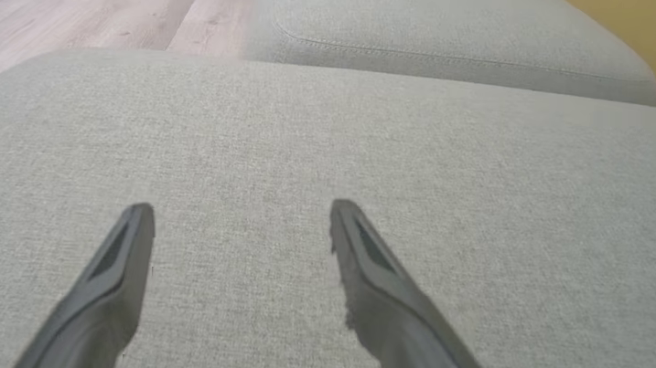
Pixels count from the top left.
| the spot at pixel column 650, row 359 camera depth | 0.21 metres. |
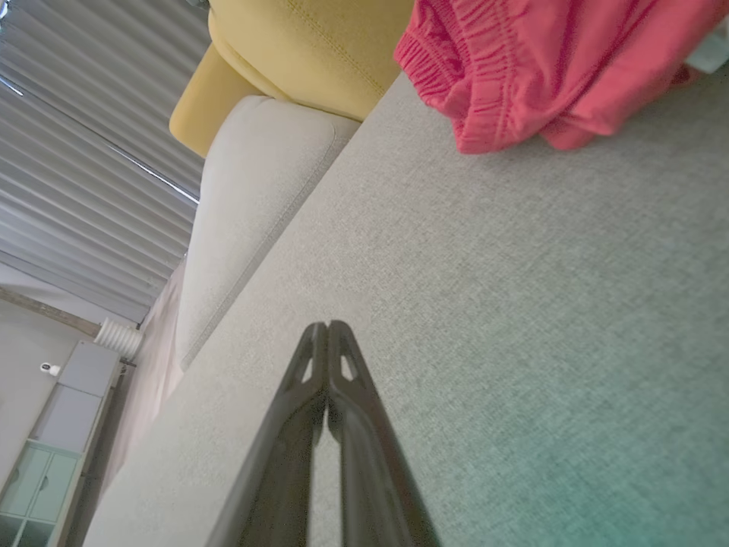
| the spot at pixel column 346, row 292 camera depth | 0.23 metres. |
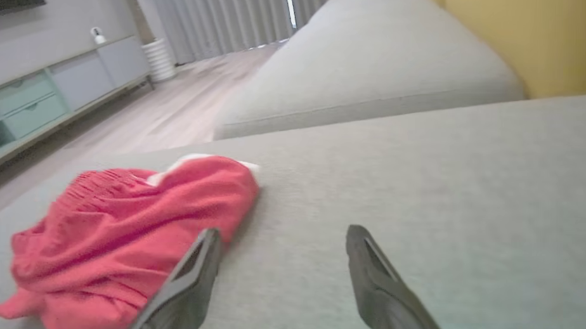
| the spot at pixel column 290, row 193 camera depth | 0.25 metres. |
